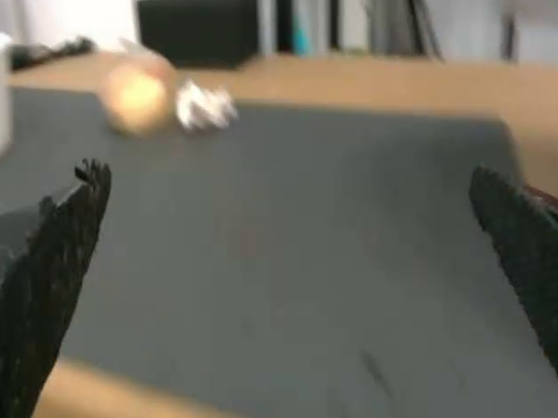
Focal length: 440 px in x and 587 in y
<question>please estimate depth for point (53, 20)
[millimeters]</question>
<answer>About 962 mm</answer>
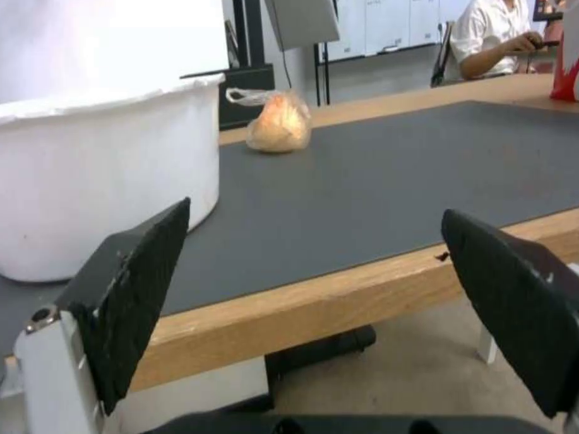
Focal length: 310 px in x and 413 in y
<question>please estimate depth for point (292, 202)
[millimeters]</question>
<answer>About 296 mm</answer>
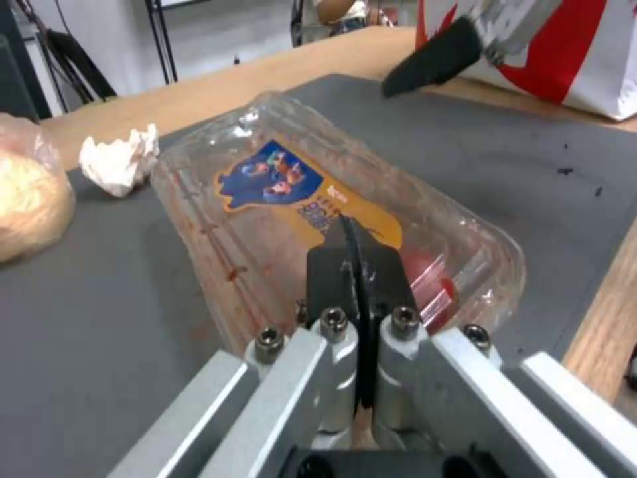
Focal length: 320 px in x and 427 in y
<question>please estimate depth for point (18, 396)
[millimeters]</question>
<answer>About 143 mm</answer>
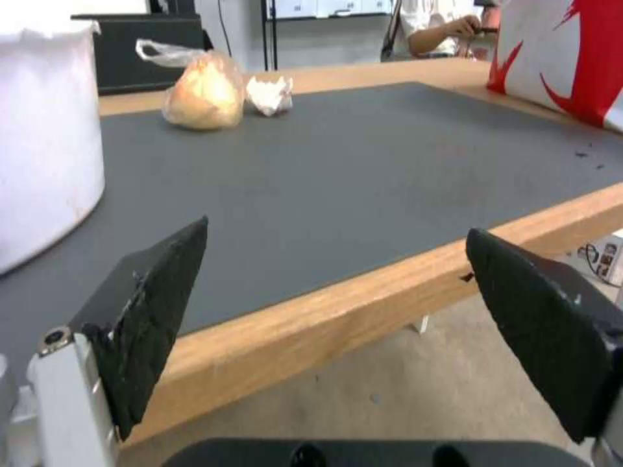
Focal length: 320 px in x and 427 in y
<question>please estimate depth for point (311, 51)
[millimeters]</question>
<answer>About 3049 mm</answer>
